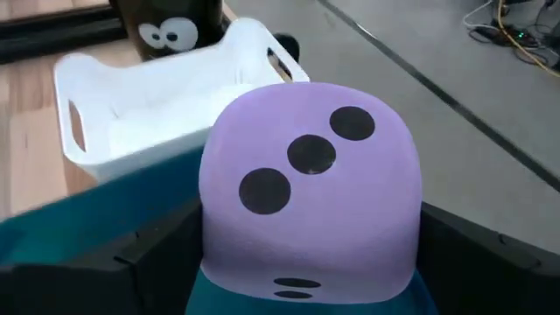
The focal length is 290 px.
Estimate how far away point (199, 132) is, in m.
0.21
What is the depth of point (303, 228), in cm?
8.3
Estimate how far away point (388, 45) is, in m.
2.05
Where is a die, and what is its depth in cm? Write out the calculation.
Pixel: (310, 182)
Opposite edges: (200, 193), (421, 193)
Apparent size = 421 - 200 = 221 px
Physical size ≈ 7.0 cm
Depth = focal length · physical size / apparent size = 290 · 7.0 / 221 = 9.2 cm
